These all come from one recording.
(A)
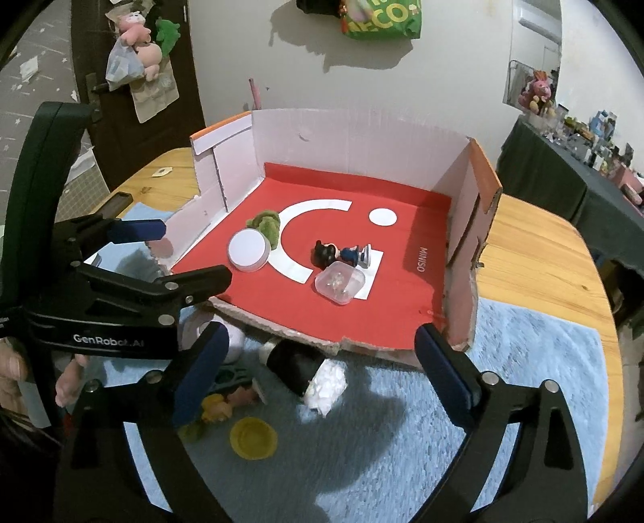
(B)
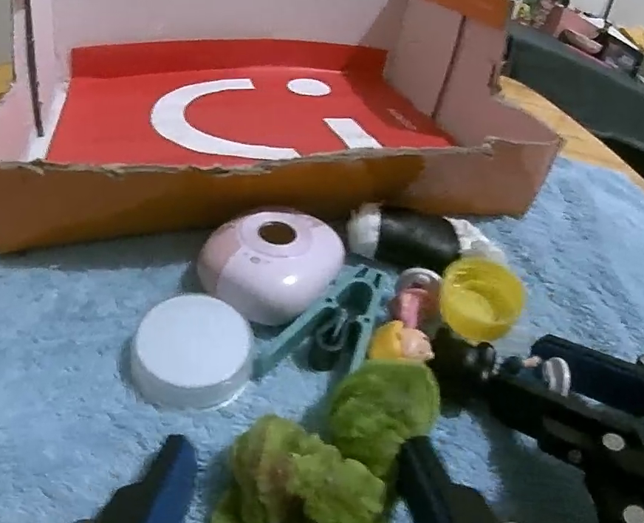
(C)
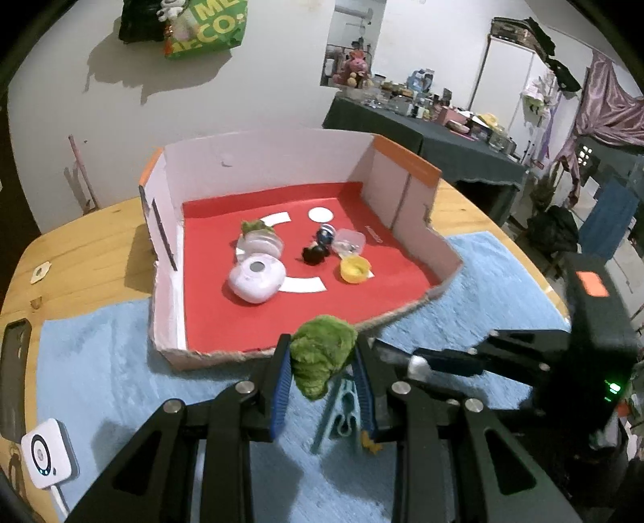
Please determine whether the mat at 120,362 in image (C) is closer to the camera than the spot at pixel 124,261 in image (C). yes
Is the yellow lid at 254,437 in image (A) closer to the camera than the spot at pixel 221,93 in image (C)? yes
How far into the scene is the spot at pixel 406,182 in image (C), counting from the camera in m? 0.271 m
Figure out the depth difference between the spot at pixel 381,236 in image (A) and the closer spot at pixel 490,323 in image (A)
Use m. 0.081 m
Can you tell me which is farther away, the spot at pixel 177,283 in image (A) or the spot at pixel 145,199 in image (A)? the spot at pixel 145,199 in image (A)
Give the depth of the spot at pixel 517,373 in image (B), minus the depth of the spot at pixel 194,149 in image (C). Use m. -0.077 m
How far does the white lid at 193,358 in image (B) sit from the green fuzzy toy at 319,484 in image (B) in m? 0.055 m
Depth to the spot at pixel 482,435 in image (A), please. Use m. 0.041 m
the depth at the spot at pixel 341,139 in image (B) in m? 0.270 m
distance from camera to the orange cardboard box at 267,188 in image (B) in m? 0.165 m
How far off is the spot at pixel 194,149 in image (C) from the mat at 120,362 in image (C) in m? 0.232 m
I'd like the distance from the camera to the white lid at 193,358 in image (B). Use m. 0.128 m
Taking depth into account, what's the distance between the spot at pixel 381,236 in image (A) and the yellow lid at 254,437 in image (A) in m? 0.221 m
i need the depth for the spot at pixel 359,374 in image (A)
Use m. 0.162 m
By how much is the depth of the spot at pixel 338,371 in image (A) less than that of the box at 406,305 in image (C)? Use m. 0.031 m
